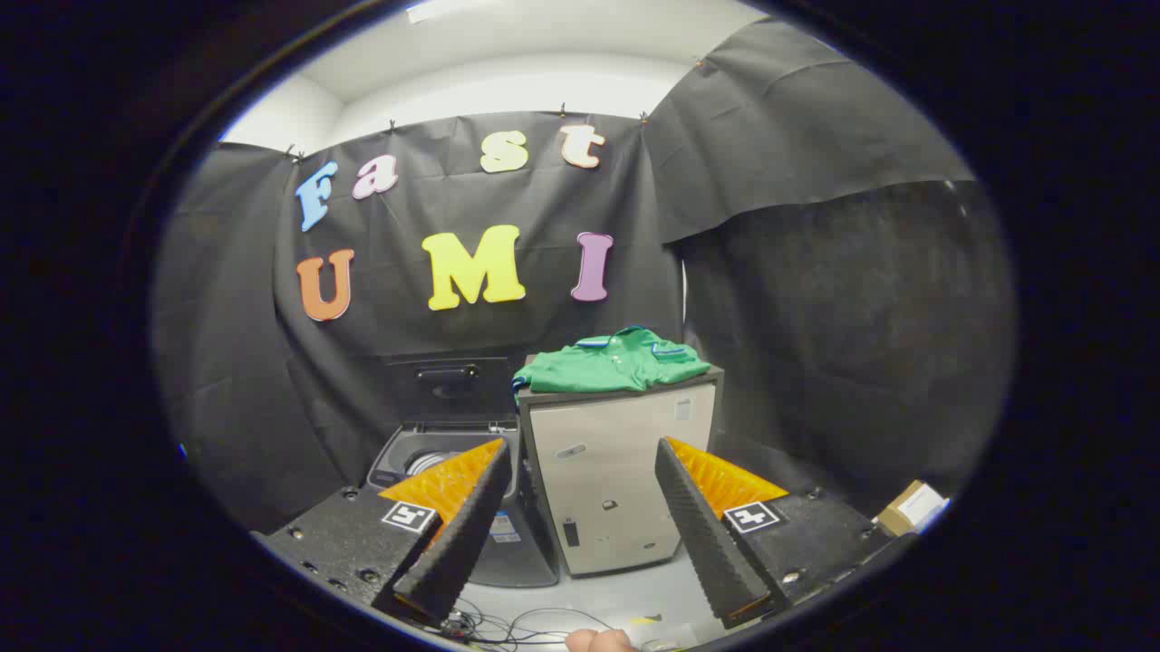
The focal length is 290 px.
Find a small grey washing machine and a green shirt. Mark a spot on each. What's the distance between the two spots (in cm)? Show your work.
Small grey washing machine: pixel (453, 392), depth ≈ 72.3 cm
Green shirt: pixel (626, 360), depth ≈ 59.2 cm
Offset across the image ≈ 46.5 cm
Depth offset = 72.3 − 59.2 = 13.1 cm
Distance = √(offset across the image² + depth offset²) = √(46.5² + 13.1²) = 48.3 cm
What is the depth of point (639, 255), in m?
1.10
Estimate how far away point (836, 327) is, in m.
0.49
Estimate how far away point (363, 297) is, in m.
0.88
